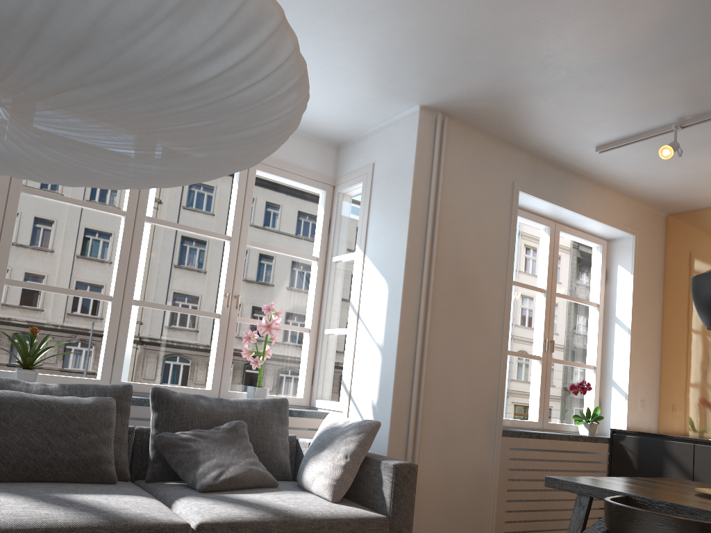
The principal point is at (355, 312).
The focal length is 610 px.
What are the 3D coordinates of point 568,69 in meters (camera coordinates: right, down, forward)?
(1.14, -1.31, 3.29)

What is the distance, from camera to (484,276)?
4122 millimetres

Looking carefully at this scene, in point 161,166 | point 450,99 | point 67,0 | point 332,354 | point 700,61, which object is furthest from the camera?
point 332,354

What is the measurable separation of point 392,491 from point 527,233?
163 ft

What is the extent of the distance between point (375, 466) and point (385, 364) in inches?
33.5

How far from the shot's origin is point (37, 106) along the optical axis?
3.90ft

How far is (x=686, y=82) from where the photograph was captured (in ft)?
10.8

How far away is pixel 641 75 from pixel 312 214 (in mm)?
52557

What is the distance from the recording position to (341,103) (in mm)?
3947

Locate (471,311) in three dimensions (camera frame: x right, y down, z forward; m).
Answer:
(0.76, -0.01, 4.04)

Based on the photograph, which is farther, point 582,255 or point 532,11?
point 582,255

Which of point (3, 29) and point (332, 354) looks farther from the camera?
point (332, 354)

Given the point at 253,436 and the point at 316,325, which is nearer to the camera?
the point at 253,436

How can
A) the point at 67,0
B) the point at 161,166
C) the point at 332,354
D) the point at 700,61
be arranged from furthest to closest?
the point at 332,354 > the point at 700,61 > the point at 161,166 > the point at 67,0

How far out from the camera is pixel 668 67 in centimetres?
318

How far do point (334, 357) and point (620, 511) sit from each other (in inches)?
1138

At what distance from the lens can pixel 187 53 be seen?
1.06 metres

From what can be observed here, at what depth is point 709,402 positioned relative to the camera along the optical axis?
4.88m

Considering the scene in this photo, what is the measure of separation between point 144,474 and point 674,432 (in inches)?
165

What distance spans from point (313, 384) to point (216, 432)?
1.30 meters

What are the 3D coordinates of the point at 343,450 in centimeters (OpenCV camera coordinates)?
(-6, 69, 307)

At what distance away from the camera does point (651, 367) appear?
5187mm

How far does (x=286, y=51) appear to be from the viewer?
1.18m
